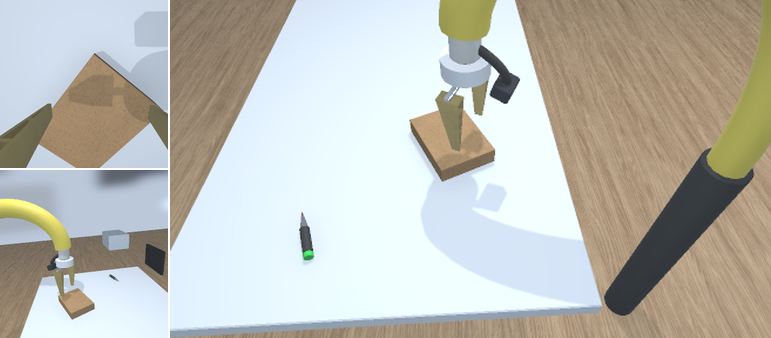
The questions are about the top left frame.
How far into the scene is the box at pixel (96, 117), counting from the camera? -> Around 15.0 cm.
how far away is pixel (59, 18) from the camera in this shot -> The camera is 15.3 cm from pixel (59, 18).
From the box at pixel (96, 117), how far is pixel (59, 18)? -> Somewhere around 13.5 cm.
